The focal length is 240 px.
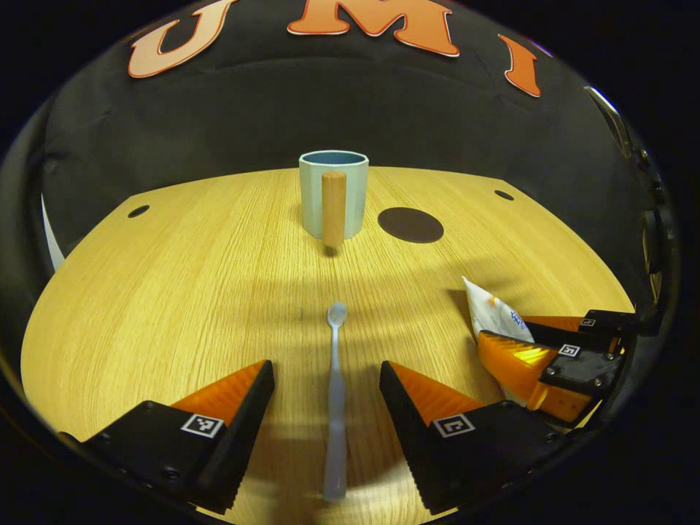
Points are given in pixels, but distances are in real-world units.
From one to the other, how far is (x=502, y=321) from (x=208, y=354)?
10.47 inches

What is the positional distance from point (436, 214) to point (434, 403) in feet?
1.073

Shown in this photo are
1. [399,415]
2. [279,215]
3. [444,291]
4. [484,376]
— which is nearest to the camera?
[399,415]

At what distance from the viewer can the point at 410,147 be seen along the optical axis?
18.40 inches

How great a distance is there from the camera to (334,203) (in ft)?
0.671

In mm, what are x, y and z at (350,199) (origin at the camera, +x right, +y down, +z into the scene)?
(2, -77, 243)

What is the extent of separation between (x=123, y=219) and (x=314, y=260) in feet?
1.487

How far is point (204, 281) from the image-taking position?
21.4cm

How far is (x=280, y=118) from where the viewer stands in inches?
15.24

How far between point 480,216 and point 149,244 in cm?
55.4

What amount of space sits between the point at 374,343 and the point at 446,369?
0.069 meters

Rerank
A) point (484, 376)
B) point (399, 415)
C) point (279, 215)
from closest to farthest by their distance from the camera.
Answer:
point (399, 415) < point (484, 376) < point (279, 215)

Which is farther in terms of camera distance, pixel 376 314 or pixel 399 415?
pixel 376 314

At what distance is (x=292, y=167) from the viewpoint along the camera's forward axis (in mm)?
485

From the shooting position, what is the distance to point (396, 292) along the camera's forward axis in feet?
0.744

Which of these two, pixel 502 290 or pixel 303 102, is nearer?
pixel 502 290

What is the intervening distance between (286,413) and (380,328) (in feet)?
0.365

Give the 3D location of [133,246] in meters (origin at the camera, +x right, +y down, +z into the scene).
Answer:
(-0.338, -0.031, 0.248)

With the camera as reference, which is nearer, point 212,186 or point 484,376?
point 484,376

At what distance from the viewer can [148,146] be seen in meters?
0.320

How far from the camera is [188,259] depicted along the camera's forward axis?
237 millimetres

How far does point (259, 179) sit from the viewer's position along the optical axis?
43.1 cm

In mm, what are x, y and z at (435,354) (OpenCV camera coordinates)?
(75, 87, 177)
